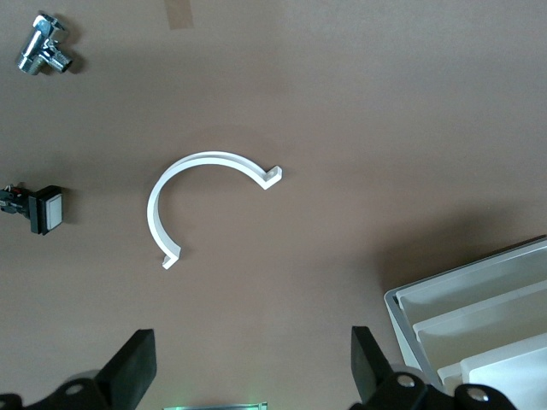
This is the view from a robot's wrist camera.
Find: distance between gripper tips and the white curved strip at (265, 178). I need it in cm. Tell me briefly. It measures 24.4 cm.
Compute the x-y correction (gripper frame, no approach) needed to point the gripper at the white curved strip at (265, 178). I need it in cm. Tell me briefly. You'd move 0.3 cm left and 7.7 cm up.
